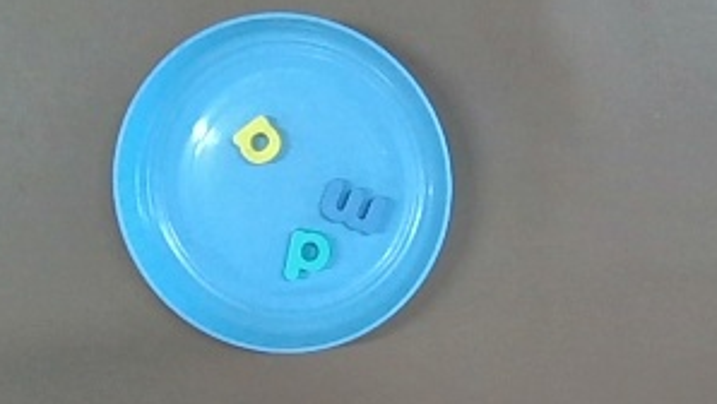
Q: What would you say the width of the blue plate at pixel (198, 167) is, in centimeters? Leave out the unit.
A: 19.6
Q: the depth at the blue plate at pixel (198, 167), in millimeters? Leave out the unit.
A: 559
